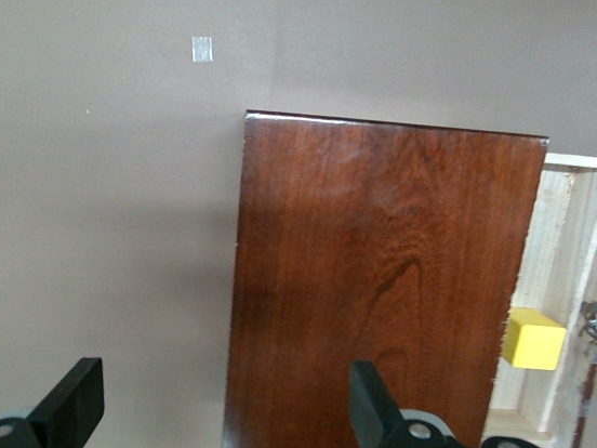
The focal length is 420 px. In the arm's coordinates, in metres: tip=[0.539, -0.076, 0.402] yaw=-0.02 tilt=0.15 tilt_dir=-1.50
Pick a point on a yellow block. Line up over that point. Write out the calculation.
Yellow block: pixel (533, 342)
Going straight down, the gripper lands at: (238, 230)
Offset right in the picture ≈ 0.308 m
Offset up in the picture ≈ -0.144 m
Picture right, in the arm's axes = (cos(yaw), sin(yaw)) = (cos(-0.02), sin(-0.02)) = (1.000, -0.020)
Picture up, in the arm's axes = (-sin(yaw), cos(yaw)) = (0.020, 1.000)
Move = offset right · picture right + offset up · picture up = 0.308 · (1.000, -0.020) + (-0.144) · (0.020, 1.000) = (0.305, -0.150) m
New position = tip + move = (0.539, -0.076) + (0.305, -0.150) = (0.844, -0.226) m
Distance to move = √(0.305² + (-0.150)²) = 0.340 m
Lined up before moving (within 0.02 m)? 0.340 ≥ 0.02, so no
